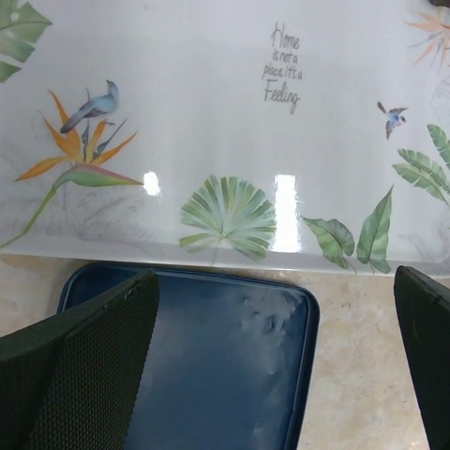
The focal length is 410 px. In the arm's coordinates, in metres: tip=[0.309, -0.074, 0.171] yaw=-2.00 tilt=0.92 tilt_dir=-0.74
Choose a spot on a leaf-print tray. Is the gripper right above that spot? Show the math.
Leaf-print tray: at (235, 133)
Going straight down, the gripper lands at: (200, 251)
Gap right in the picture ≈ 0.025 m
Gap up in the picture ≈ 0.084 m
Picture right, in the arm's axes = (cos(yaw), sin(yaw)) = (cos(-2.00), sin(-2.00)) = (-0.416, -0.909)
Picture up, in the arm's axes = (-sin(yaw), cos(yaw)) = (0.909, -0.416)
Move = gap right × picture right + gap up × picture up = 0.025 × (-0.416, -0.909) + 0.084 × (0.909, -0.416) = (0.066, -0.058) m
Target = tip + move = (0.309, -0.074) + (0.066, -0.058) = (0.375, -0.132) m
Distance to move = √(0.066² + (-0.058)²) = 0.088 m
Lined up (within 0.02 m)? 0.088 ≥ 0.02, so no
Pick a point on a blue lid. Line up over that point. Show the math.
Blue lid: at (227, 372)
Going straight down, the gripper lands at: (200, 251)
Gap right in the picture ≈ 0.023 m
Gap up in the picture ≈ -0.094 m
Picture right, in the arm's axes = (cos(yaw), sin(yaw)) = (cos(-2.00), sin(-2.00)) = (-0.416, -0.909)
Picture up, in the arm's axes = (-sin(yaw), cos(yaw)) = (0.909, -0.416)
Move = gap right × picture right + gap up × picture up = 0.023 × (-0.416, -0.909) + (-0.094) × (0.909, -0.416) = (-0.095, 0.018) m
Target = tip + move = (0.309, -0.074) + (-0.095, 0.018) = (0.214, -0.056) m
Distance to move = √((-0.095)² + 0.018²) = 0.097 m
Lined up to begin with (within 0.02 m)? 0.097 ≥ 0.02, so no
